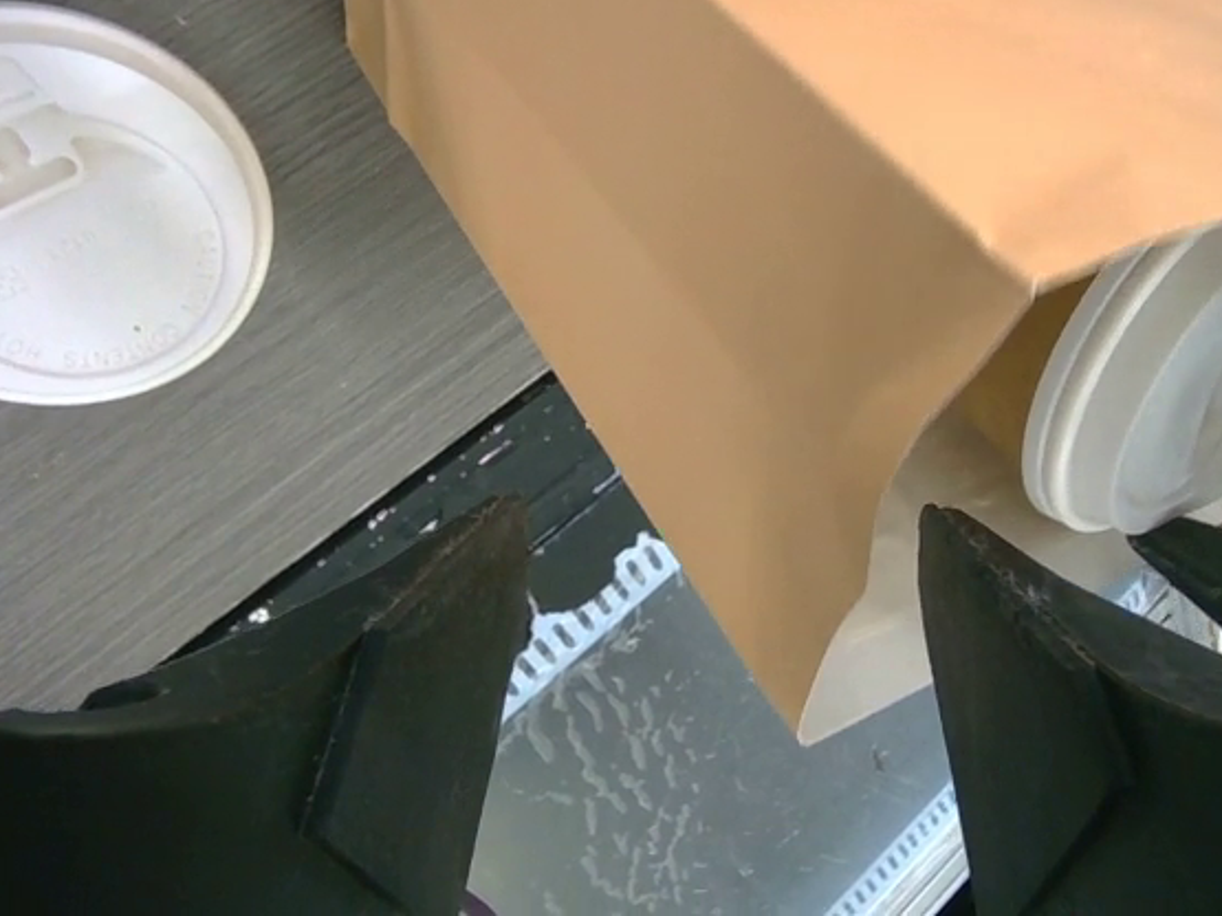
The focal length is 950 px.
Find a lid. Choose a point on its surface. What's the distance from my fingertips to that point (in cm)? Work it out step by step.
Where the fingertips would meet: at (719, 508), depth ≈ 14.9 cm
Lid: at (38, 227), depth ≈ 20.5 cm
Ahead = object depth − fingertip depth = 20.5 − 14.9 = 5.6 cm
Right of the fingertips ≈ -15.0 cm
Down from the fingertips ≈ -5.4 cm
Straight-line distance = √(ahead² + right² + down²) = √(5.6² + (-15.0)² + (-5.4)²) = 16.9 cm
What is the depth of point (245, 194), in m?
0.226
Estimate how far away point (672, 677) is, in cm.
49.6
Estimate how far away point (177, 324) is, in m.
0.228
